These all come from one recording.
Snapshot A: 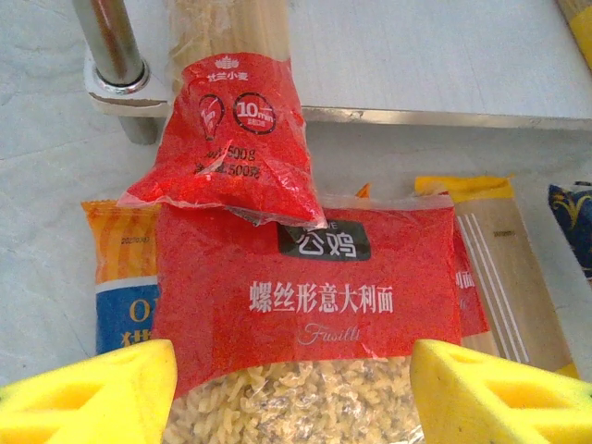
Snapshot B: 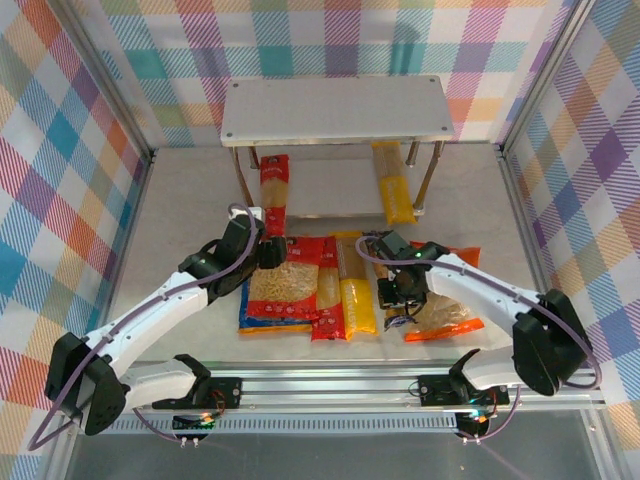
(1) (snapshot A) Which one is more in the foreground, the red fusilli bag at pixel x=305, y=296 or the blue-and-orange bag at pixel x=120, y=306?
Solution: Of the two, the red fusilli bag at pixel x=305, y=296 and the blue-and-orange bag at pixel x=120, y=306, the one nearest the camera is the red fusilli bag.
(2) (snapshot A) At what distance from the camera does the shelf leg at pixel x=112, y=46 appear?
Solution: The shelf leg at pixel x=112, y=46 is at a depth of 18.3 centimeters.
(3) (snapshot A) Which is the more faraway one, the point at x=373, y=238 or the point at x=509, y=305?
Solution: Of the point at x=373, y=238 and the point at x=509, y=305, the one sitting further away is the point at x=509, y=305.
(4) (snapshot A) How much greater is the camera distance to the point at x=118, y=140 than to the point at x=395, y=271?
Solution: From the camera, the point at x=118, y=140 is more distant than the point at x=395, y=271 by 7.8 centimeters.
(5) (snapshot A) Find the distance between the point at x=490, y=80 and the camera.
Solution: The camera sees the point at x=490, y=80 at a depth of 27.3 centimeters.
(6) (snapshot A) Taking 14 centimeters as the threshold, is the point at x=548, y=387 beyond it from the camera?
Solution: Nope
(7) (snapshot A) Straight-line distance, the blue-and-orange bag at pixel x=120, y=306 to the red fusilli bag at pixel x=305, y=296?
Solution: The estimated distance from the red fusilli bag at pixel x=305, y=296 to the blue-and-orange bag at pixel x=120, y=306 is 10.3 centimeters.
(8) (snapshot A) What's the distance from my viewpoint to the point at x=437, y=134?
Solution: The depth of the point at x=437, y=134 is 32.9 centimeters.
